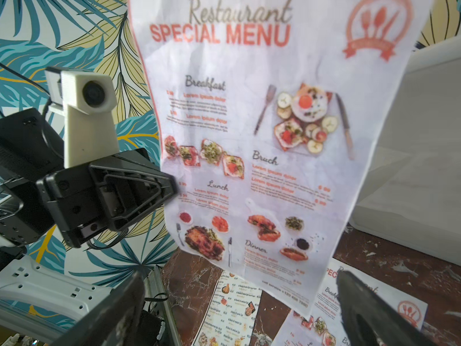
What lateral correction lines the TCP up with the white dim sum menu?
left 1.9 cm
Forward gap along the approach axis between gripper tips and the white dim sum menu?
17.0 cm
